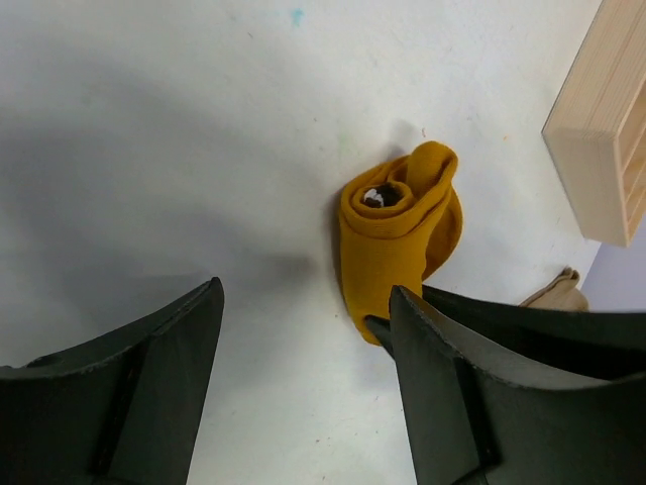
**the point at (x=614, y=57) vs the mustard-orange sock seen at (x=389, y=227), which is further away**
The point at (x=614, y=57)

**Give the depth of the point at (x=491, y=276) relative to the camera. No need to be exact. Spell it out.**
Three hundred sixty-four millimetres

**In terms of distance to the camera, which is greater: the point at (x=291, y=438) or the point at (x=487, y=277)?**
The point at (x=487, y=277)

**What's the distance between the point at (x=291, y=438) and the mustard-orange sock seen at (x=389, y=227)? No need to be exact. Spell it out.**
One hundred forty-five millimetres

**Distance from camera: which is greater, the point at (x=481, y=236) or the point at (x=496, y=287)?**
The point at (x=496, y=287)

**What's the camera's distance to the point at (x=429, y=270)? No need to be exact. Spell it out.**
Two hundred twenty-one millimetres

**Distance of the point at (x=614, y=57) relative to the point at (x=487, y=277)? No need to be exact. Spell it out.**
Two hundred four millimetres

